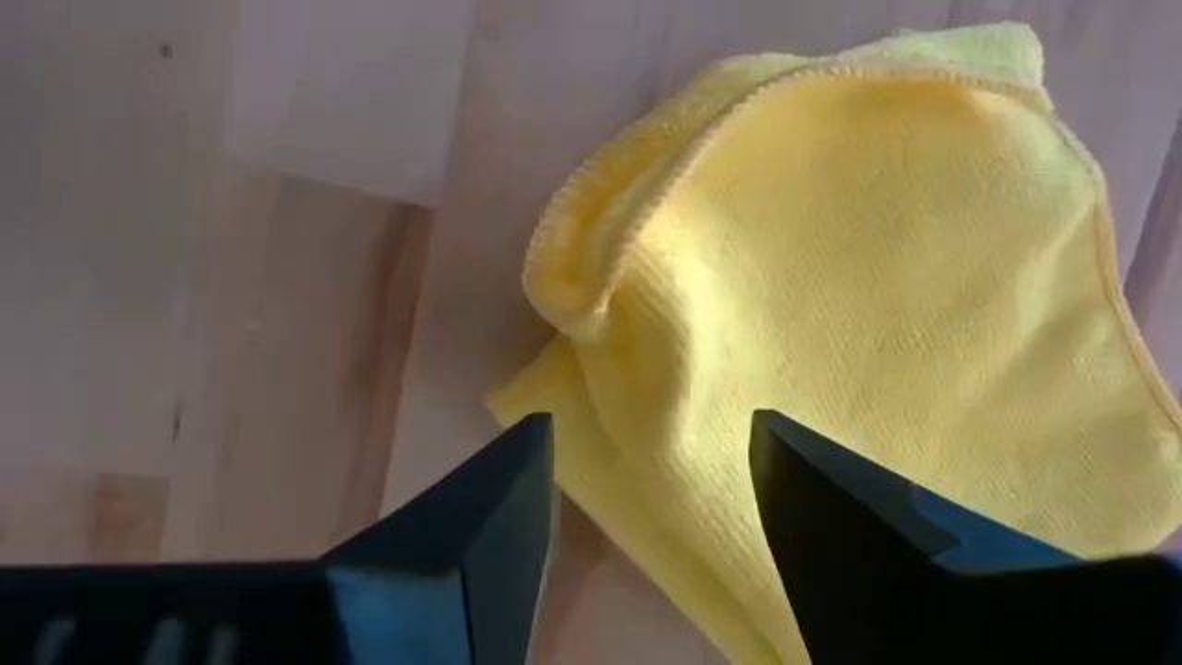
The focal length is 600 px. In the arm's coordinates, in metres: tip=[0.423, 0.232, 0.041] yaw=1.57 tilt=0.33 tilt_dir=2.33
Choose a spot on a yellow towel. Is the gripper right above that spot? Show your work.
Yellow towel: at (822, 250)
Going straight down, the gripper lands at: (607, 395)
Offset right in the image ~ 0.062 m
Offset up in the image ~ 0.033 m
Image right, in the arm's axes = (cos(yaw), sin(yaw)) = (cos(1.57), sin(1.57)) = (0.001, 1.000)
Image up, in the arm's axes = (-sin(yaw), cos(yaw)) = (-1.000, 0.001)
Move = offset right * image right + offset up * image up = 0.062 * (0.001, 1.000) + 0.033 * (-1.000, 0.001) = (-0.033, 0.062) m
Target = tip + move = (0.423, 0.232) + (-0.033, 0.062) = (0.390, 0.294) m
Length of the move = sqrt((-0.033)**2 + 0.062**2) = 0.070 m
Lined up (within 0.02 m)? 0.070 >= 0.02, so no
